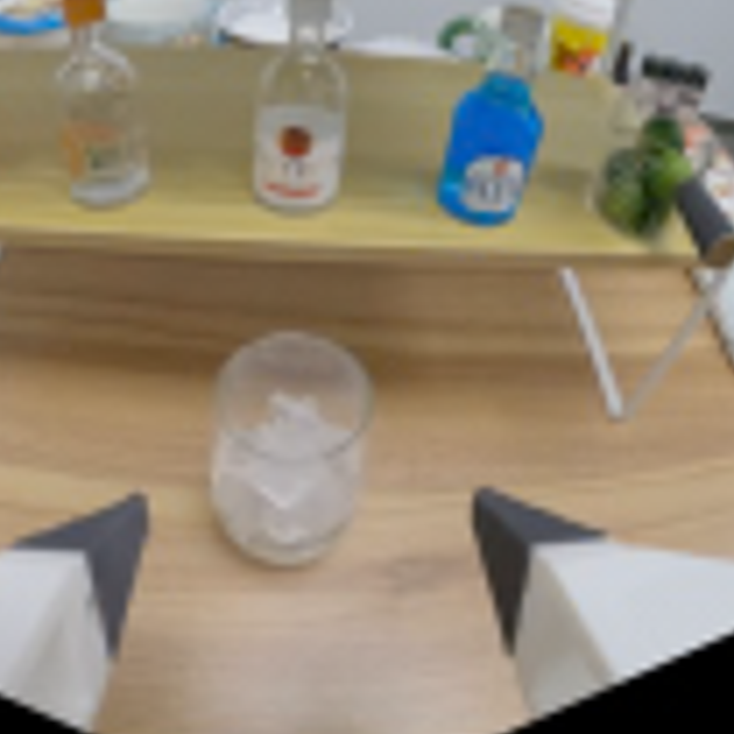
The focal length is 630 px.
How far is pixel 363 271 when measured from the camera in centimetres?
47.5

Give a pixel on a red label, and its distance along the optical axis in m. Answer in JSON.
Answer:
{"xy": [307, 116], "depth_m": 0.225}

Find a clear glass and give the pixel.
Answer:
(285, 441)

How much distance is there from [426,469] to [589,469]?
0.362 feet

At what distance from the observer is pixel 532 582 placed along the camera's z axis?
0.105 meters

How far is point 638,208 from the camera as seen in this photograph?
27.2 cm

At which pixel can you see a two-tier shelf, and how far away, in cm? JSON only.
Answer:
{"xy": [356, 222], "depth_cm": 26.7}

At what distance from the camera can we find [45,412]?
0.359 metres

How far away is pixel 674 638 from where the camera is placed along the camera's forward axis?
0.070 m

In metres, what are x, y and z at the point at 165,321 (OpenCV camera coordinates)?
(-0.141, -0.029, 0.420)

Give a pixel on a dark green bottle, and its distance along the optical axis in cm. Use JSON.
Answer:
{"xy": [645, 165], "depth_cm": 25.8}

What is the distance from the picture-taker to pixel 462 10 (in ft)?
6.015

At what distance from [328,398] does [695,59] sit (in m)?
2.524

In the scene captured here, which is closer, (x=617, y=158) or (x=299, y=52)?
(x=299, y=52)

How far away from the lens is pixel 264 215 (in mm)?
263

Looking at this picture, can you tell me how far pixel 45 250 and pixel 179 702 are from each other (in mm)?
357

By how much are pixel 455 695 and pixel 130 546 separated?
24.0cm

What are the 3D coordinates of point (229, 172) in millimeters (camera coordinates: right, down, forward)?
(-66, -91, 279)

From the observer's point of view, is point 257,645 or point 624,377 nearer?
point 257,645

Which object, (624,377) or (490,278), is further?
(490,278)

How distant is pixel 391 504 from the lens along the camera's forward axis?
36.1cm

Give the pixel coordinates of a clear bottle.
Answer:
[102, 109]
